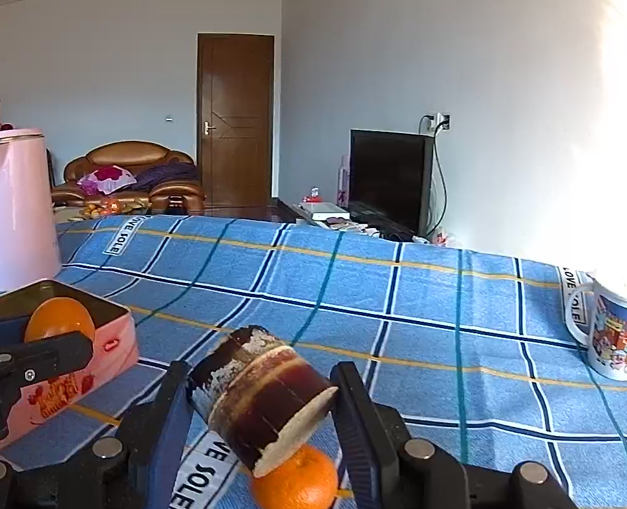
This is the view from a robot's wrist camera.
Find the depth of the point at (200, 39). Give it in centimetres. 388.3
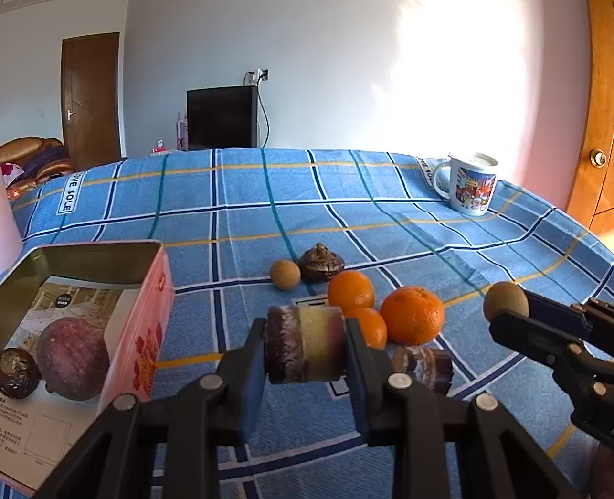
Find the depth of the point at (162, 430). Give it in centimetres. 6.1
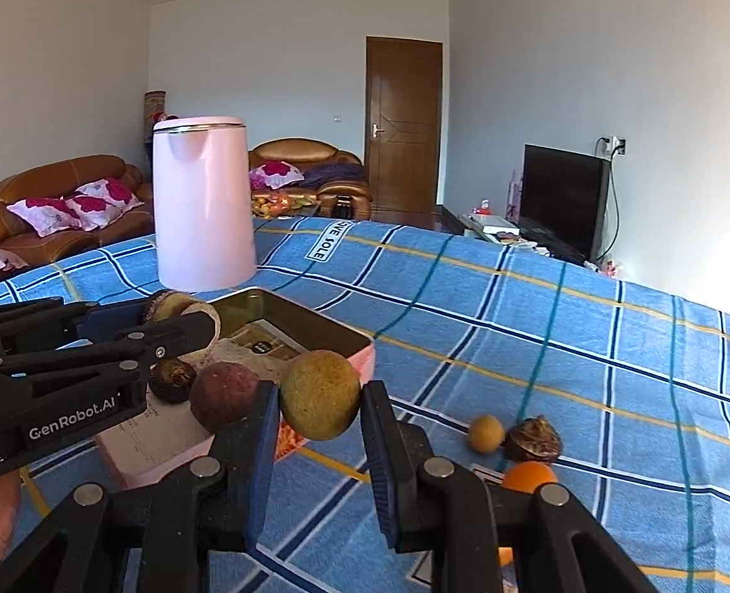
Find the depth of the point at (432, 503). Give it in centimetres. 6.8
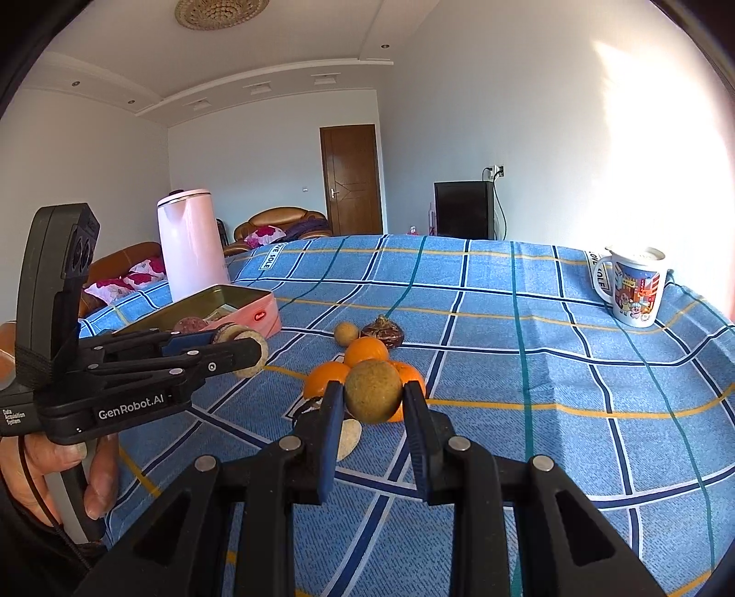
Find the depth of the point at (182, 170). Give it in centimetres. 333.6
